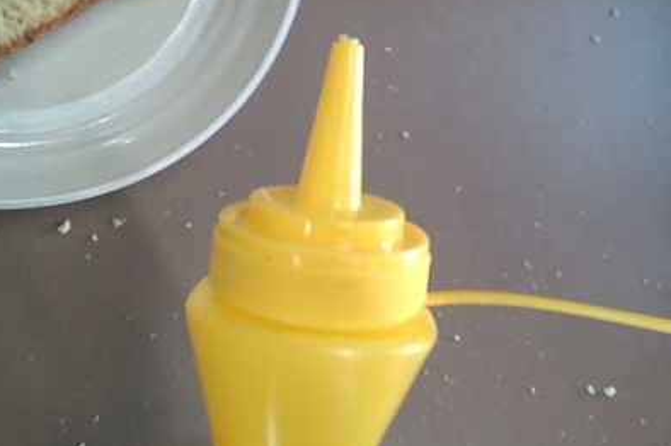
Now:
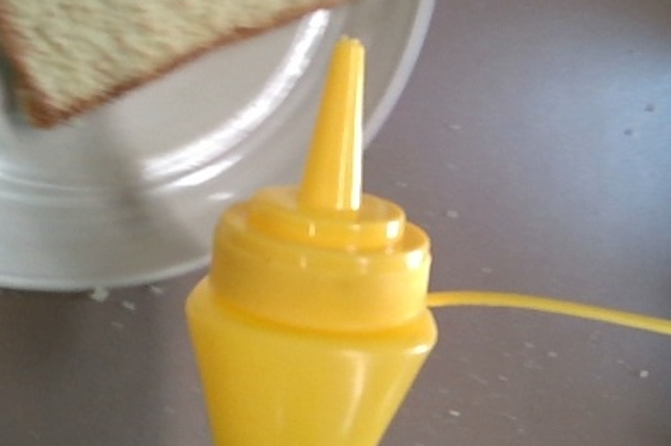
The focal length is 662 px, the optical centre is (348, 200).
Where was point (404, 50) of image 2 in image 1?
out of view
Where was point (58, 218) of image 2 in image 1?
[6, 153]
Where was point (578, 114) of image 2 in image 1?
[527, 26]
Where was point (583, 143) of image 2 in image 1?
[540, 54]
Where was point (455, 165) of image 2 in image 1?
[398, 86]
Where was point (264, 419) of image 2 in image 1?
moved
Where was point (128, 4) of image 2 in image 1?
out of view
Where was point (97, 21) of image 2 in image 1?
out of view
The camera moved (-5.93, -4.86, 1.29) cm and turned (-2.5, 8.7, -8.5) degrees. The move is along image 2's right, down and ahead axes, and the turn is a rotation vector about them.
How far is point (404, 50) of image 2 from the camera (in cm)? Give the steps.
Same point in image 1: out of view, so can't triangulate
Depth ≈ 21.5 cm
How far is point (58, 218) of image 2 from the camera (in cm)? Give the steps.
Same point in image 1: (6, 153)
Lens distortion: small
With the camera's turn undone = (6, 153) rotated by (2.5, -8.7, 8.5) degrees = (-121, 55)
Disparity in x = -121 − 58 = -179 px
Pixels from centre = -121 − 348 = -469 px
Depth = (focal length × move right − pixels from centre × move ahead) ÷ disparity = (662 × (-5.93) − (-469) × 1.29) ÷ (-179) = (-3925.66 − (-605.01)) ÷ (-179) = -3320.65 ÷ (-179) = 18.6 cm
